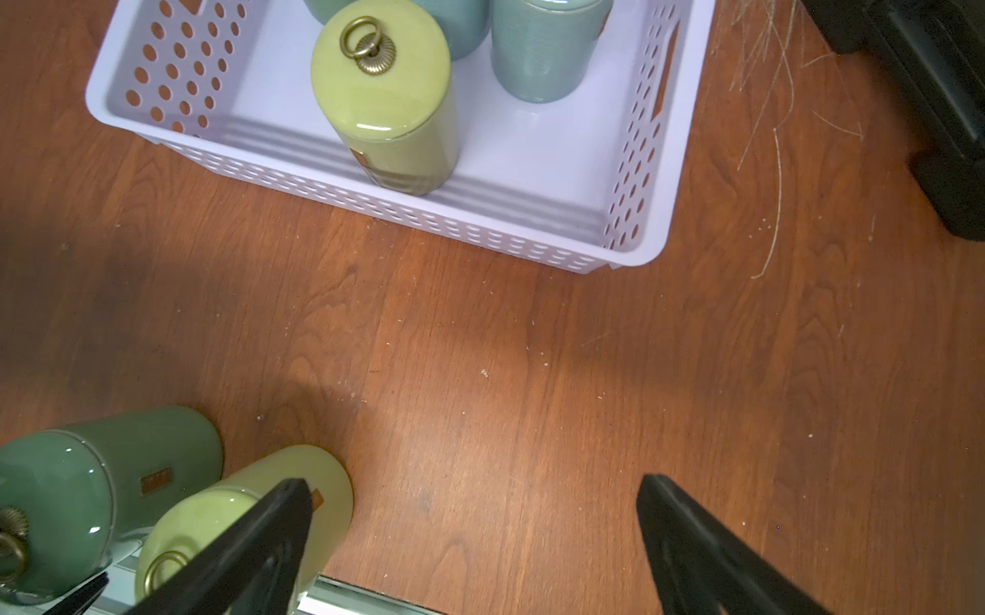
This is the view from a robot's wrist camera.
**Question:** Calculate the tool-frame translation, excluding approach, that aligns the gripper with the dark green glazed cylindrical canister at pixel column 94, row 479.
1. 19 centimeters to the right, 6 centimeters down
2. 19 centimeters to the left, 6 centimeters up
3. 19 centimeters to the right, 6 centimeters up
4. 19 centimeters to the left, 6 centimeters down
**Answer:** 4. 19 centimeters to the left, 6 centimeters down

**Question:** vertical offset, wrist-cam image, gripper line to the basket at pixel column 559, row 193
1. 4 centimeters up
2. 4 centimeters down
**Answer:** 1. 4 centimeters up

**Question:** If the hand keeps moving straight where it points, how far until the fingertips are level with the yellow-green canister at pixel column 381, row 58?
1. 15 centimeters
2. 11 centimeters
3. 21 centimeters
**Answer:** 1. 15 centimeters

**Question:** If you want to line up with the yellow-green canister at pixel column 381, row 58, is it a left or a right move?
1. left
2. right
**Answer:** 1. left

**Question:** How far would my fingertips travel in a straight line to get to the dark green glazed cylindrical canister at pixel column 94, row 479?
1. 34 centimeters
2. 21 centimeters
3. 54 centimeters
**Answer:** 2. 21 centimeters

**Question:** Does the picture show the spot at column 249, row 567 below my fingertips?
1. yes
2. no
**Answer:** 1. yes

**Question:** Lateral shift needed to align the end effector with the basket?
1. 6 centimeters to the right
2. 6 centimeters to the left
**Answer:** 1. 6 centimeters to the right

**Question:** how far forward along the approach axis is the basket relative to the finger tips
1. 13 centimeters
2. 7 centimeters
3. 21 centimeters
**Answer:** 3. 21 centimeters

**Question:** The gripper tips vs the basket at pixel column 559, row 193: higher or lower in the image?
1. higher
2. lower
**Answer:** 2. lower

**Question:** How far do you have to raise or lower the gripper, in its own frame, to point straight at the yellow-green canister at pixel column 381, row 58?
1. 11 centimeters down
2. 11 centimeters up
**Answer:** 2. 11 centimeters up

